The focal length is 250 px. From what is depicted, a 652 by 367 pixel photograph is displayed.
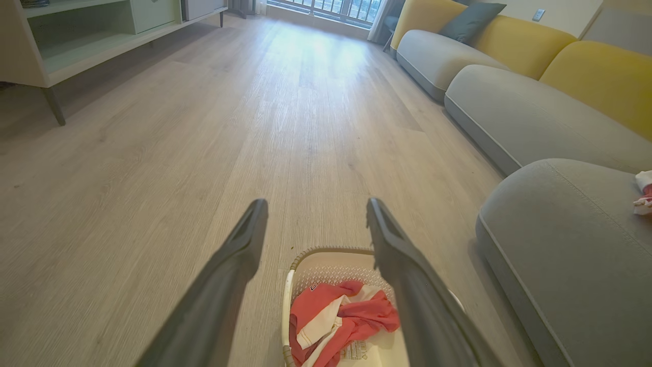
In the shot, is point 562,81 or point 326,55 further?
point 326,55

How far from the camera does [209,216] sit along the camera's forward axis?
674 millimetres

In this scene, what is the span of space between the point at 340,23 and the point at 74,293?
3860mm

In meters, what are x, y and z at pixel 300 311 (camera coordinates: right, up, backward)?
(-0.040, -0.241, -0.437)

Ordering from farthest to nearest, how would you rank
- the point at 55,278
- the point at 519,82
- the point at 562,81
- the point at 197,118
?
1. the point at 562,81
2. the point at 519,82
3. the point at 197,118
4. the point at 55,278

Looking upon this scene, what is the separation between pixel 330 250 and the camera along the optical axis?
18.79 inches

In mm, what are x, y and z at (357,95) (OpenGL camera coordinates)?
(230, 538, -1665)

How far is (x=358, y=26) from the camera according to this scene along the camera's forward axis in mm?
3563

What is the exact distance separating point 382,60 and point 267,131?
2.131 meters

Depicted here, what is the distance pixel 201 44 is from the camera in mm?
1796

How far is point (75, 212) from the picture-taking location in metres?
0.598

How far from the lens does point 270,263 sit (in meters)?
0.606

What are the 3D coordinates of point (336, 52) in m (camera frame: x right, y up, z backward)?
(0.132, 1.244, -2.515)

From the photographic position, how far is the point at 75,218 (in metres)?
0.586

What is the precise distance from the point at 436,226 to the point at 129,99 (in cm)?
132.2

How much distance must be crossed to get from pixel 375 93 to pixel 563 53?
123.1cm

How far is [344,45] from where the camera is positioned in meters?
2.895

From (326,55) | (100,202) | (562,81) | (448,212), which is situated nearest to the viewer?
(100,202)

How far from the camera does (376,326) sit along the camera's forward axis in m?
0.483

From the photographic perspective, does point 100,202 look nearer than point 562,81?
Yes

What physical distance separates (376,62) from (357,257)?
2.449 m

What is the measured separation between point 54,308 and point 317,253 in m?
0.508

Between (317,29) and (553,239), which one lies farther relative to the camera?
(317,29)
